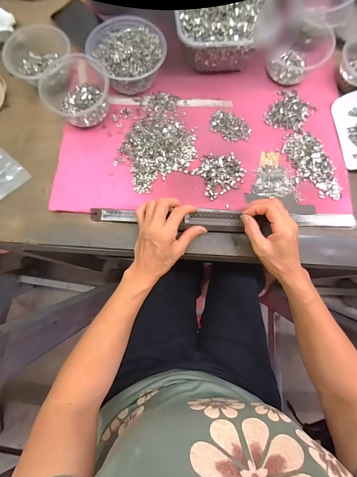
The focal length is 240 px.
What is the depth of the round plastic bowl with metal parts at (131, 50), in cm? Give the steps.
Endpoints: (103, 22), (152, 85)
True span ≈ 14.9 cm
Apparent span = √((152 - 103)² + (85 - 22)²) = 80 px
Distance from the camera = focal length × true span / apparent span = 240 × 14.9 / 80 = 44.7 cm
